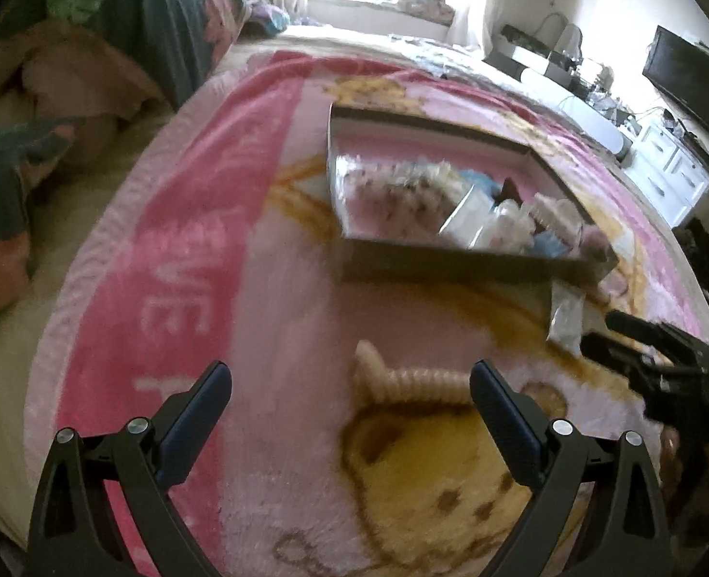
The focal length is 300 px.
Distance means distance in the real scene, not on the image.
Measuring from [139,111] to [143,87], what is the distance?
0.14 meters

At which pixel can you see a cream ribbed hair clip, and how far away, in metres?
[412, 379], 0.146 metres

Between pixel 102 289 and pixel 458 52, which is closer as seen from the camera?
pixel 102 289

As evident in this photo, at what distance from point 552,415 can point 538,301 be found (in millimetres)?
100

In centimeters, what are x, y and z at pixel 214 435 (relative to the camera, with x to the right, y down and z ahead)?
(-7.1, 7.5, 12.6)

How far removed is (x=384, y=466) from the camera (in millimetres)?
130

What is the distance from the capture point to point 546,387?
0.17 meters

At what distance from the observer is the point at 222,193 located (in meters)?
0.24

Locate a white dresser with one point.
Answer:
(673, 179)

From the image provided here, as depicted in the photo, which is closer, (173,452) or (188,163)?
(173,452)

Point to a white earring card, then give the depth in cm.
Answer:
[565, 314], 19.8 cm

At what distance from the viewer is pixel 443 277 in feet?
0.68

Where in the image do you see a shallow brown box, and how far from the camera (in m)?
(446, 266), 0.195 m

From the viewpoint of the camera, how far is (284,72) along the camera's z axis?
1.411ft

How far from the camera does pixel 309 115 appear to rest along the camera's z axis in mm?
350

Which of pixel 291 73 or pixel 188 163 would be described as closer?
pixel 188 163

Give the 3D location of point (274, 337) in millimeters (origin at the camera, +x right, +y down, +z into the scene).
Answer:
(-46, 28, 165)

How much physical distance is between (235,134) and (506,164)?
36.2 cm

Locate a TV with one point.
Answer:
[692, 87]

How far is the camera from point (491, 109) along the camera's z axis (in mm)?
539

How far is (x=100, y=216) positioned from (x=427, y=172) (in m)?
0.32

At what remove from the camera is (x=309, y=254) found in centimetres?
20.8
